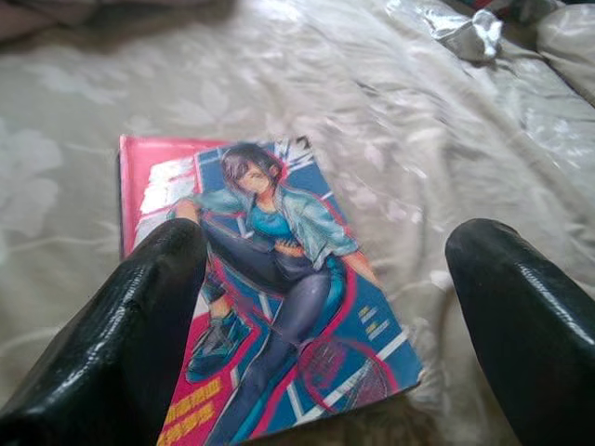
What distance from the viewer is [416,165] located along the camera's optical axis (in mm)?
370

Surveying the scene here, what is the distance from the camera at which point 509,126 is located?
51.6 cm

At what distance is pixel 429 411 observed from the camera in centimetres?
21.9

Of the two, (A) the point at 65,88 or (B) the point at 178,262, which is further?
(A) the point at 65,88

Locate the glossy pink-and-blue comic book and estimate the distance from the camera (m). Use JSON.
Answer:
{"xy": [271, 296], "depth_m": 0.215}

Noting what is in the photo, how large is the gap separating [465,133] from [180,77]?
334 mm

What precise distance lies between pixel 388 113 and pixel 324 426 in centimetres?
33.7

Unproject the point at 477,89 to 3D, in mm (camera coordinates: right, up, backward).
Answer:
(269, 203, -562)

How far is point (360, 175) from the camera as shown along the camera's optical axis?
33.2 centimetres

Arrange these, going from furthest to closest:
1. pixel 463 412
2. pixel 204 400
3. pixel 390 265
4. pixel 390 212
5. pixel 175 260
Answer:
pixel 390 212 → pixel 390 265 → pixel 463 412 → pixel 204 400 → pixel 175 260

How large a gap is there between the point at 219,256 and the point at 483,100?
49.5cm

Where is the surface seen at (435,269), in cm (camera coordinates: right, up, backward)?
(10.2, -3.5, -28.0)

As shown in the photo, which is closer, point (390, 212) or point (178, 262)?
point (178, 262)

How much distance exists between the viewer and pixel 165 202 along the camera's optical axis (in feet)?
0.779

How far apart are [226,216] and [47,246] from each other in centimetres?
9.9

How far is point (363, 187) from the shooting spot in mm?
322

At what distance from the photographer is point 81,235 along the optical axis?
20.9cm

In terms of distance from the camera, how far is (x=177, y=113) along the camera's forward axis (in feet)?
1.006
